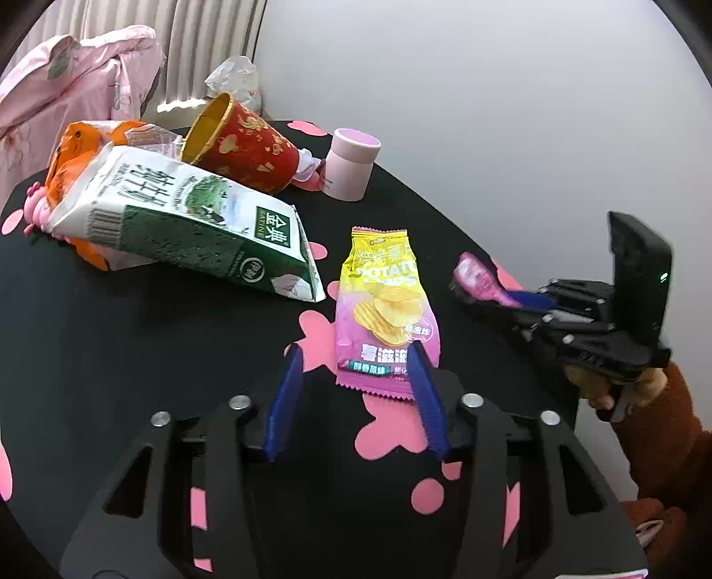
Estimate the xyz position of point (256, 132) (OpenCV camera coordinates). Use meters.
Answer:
(-0.066, -0.106, 0.161)

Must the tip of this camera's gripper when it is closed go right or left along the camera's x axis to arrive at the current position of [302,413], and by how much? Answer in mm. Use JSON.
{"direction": "left", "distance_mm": 25}

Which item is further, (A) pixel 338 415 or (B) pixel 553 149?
(B) pixel 553 149

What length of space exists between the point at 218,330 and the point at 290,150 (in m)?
0.148

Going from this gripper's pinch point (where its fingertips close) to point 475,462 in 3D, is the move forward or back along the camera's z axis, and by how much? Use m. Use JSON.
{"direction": "back", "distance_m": 0.082}

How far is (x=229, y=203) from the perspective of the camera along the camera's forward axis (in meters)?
0.146

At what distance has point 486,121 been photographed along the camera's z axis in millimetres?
463

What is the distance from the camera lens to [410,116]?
629mm

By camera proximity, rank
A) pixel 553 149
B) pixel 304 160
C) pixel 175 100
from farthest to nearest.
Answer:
pixel 175 100, pixel 553 149, pixel 304 160

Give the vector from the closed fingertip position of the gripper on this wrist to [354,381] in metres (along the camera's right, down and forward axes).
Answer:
(0.002, 0.019, 0.016)

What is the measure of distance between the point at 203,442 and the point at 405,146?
78.1cm

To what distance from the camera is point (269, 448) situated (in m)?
0.062

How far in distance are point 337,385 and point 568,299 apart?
0.212 m

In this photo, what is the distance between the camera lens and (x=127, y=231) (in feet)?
0.309

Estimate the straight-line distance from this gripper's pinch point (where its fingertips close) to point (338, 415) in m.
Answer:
0.035

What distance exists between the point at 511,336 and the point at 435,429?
190 mm

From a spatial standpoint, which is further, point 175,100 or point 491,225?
point 175,100

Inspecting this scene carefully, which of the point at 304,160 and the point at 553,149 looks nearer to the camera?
the point at 304,160

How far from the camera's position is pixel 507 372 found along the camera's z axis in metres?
0.187

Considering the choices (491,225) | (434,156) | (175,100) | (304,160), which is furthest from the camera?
(175,100)

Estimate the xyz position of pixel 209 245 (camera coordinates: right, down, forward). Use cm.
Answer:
(-7.4, -2.1, 12.7)

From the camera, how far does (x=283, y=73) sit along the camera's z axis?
112.7cm

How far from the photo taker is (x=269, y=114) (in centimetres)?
138.1

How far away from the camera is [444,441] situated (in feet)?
0.199

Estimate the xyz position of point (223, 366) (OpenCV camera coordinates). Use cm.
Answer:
(-6.8, 4.3, 12.9)

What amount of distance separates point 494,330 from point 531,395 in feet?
0.223

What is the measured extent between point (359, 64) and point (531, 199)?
70.5 cm
